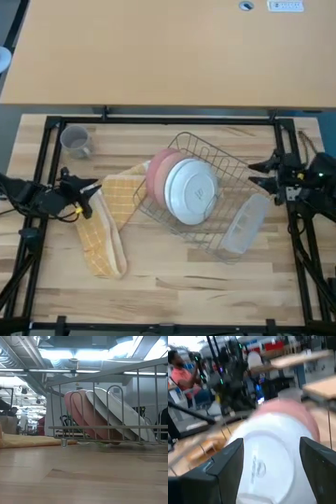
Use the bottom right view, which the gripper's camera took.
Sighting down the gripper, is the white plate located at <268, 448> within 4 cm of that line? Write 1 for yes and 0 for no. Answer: 0
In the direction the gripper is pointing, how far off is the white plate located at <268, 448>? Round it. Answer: 16 cm
